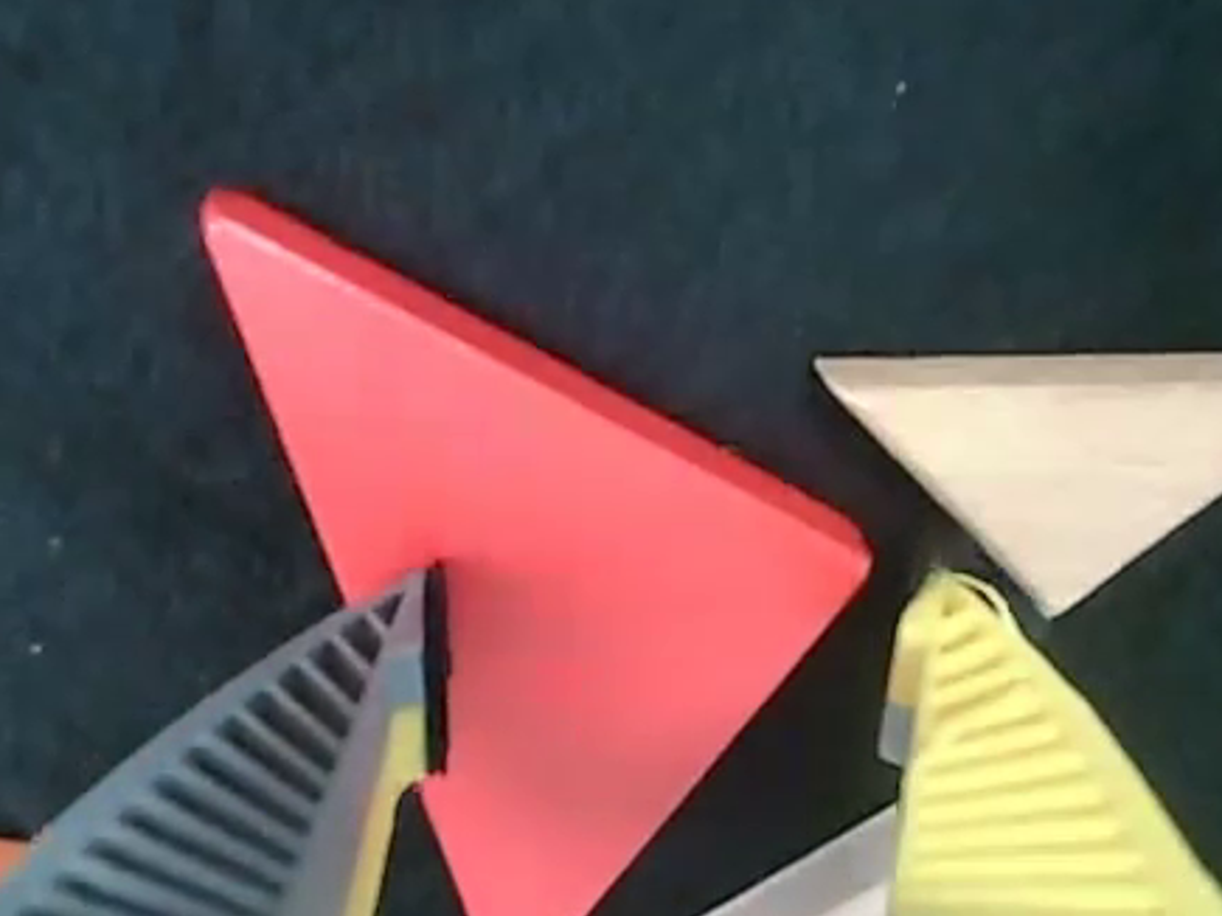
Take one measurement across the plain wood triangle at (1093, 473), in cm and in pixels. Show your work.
True span ≈ 2.3 cm
Edges: (1092, 356), (1095, 592)
Span in the image = √((1095 - 1092)² + (592 - 356)²) = 236 px
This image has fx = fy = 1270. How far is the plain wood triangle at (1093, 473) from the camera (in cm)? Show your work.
Depth = focal length × true span / span in the image = 1270 × 2.3 / 236 = 12.4 cm
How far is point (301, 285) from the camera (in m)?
0.107
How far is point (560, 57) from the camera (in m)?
0.102
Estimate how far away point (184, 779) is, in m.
0.096
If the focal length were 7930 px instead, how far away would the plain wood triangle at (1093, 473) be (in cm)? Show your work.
Depth = focal length × true span / span in the image = 7930 × 2.3 / 236 = 77.3 cm
